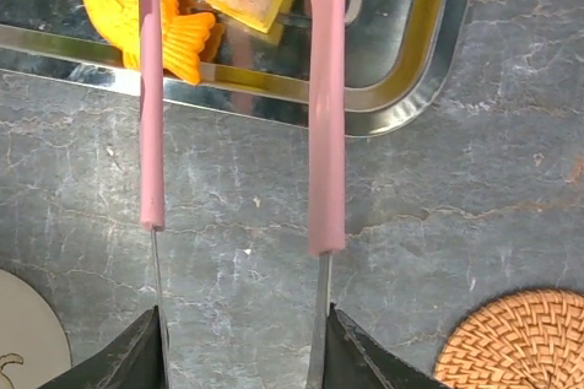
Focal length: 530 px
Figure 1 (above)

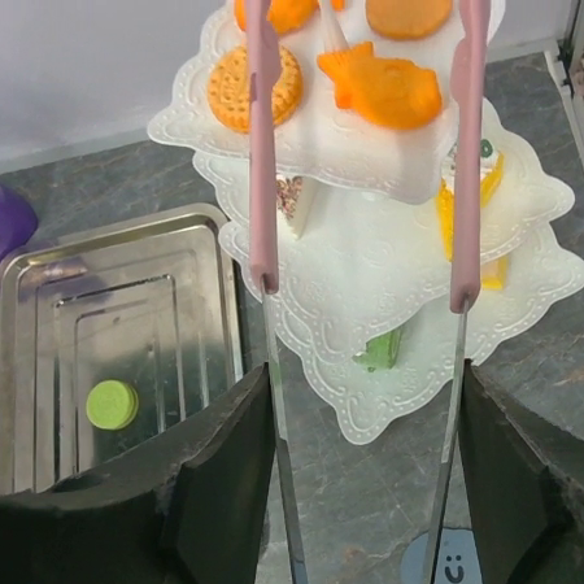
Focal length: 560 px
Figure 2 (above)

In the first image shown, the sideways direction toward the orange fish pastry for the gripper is left.
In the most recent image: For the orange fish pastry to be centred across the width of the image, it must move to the left.
